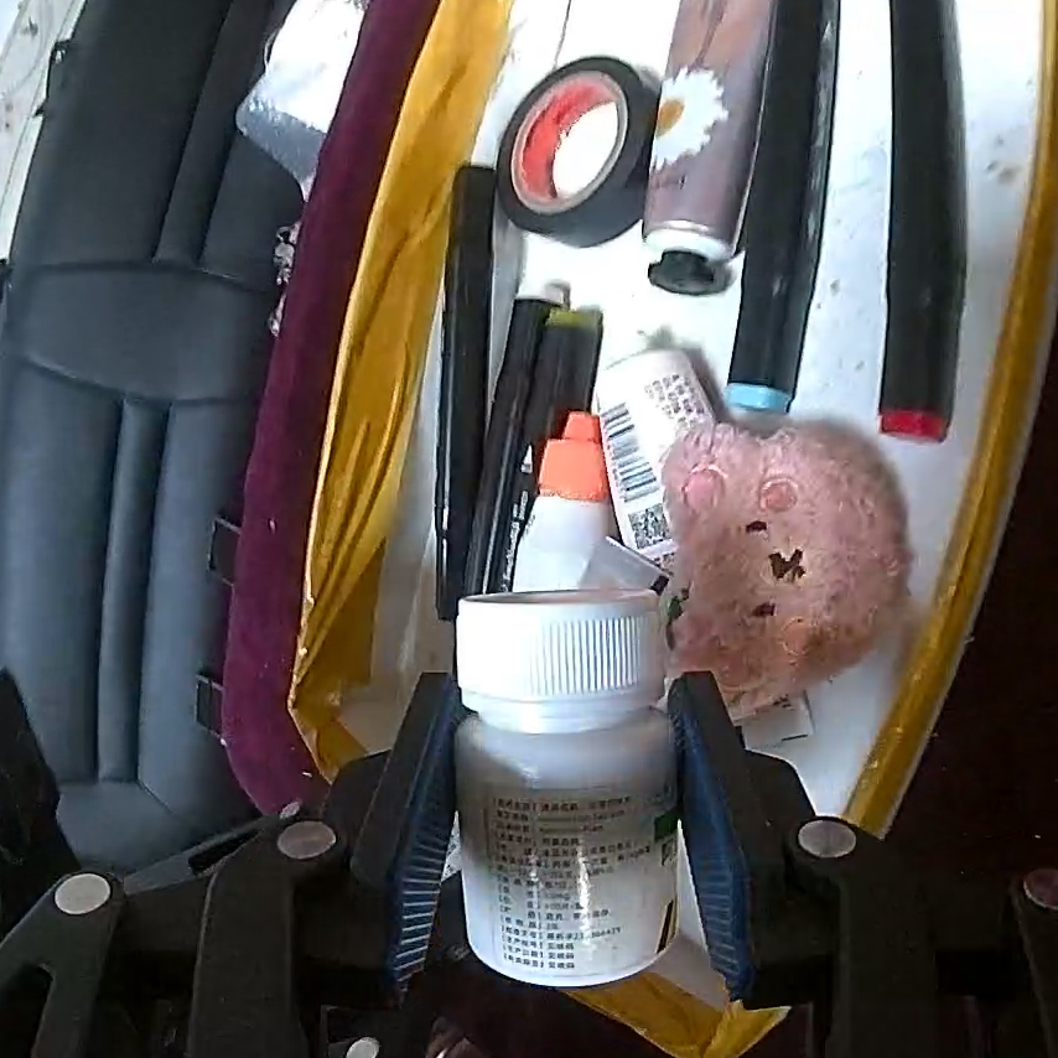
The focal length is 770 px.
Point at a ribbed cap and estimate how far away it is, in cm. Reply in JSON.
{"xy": [548, 659], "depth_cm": 9.8}
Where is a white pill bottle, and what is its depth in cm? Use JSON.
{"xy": [561, 743], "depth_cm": 9.7}
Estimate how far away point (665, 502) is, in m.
0.16
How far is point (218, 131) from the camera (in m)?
0.95
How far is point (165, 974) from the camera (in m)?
0.06
